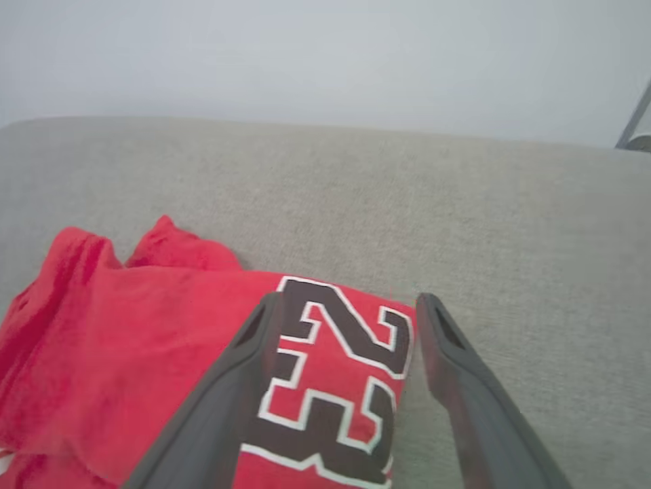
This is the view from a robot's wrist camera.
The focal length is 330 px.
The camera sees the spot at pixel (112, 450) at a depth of 5.8 inches.
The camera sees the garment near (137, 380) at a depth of 6.1 inches.
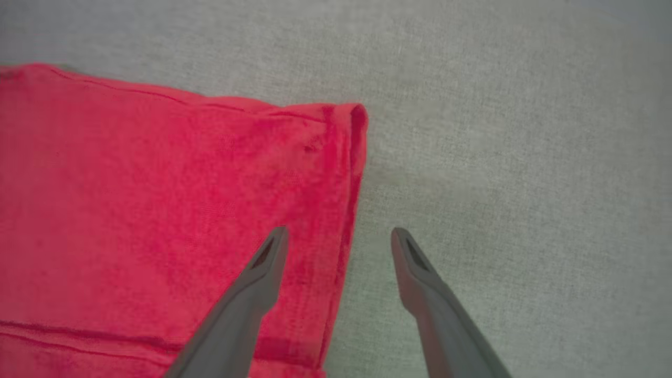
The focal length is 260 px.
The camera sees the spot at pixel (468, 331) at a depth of 2.6 inches.
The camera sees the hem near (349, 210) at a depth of 5.6 inches.
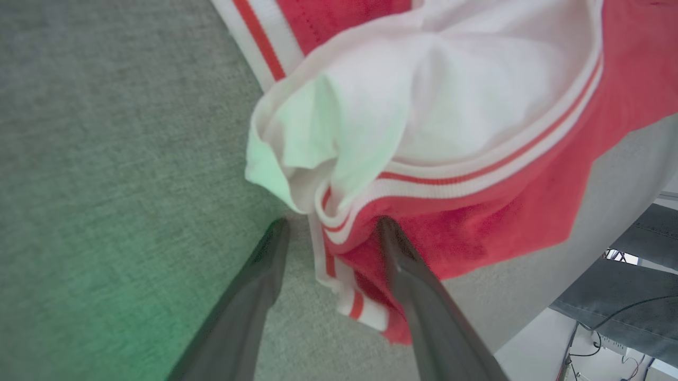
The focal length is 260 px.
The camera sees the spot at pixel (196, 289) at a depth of 3.2 inches.
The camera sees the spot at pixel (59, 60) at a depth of 2.4 inches.
